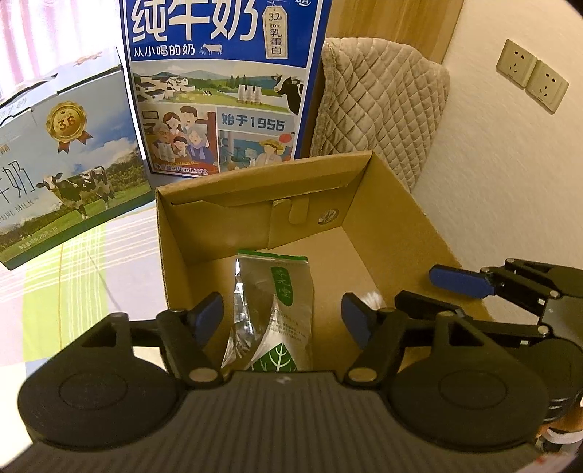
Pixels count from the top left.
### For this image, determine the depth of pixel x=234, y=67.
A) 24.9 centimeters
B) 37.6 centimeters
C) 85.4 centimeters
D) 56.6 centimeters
A

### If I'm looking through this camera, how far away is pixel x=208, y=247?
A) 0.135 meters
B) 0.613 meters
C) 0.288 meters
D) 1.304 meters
C

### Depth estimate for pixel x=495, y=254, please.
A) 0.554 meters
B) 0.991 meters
A

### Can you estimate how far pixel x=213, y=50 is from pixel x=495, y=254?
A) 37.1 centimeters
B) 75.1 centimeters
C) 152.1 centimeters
B

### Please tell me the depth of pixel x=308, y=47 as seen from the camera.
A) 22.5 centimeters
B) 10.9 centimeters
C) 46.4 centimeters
A

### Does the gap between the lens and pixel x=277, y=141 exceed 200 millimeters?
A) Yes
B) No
A

